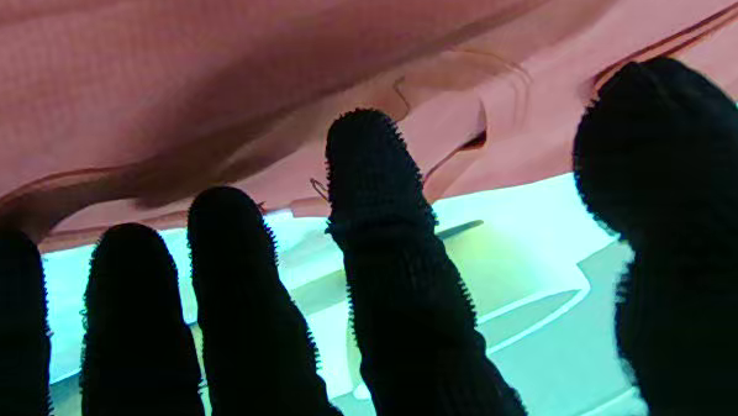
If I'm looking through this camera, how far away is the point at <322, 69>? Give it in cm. approx. 12.9 cm
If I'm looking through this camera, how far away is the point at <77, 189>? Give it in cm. approx. 12.6 cm
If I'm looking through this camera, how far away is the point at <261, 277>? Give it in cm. approx. 12.4 cm
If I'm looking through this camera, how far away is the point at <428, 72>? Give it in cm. approx. 15.7 cm
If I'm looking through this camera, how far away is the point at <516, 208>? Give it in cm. approx. 37.8 cm
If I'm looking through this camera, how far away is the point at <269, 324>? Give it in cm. approx. 11.7 cm
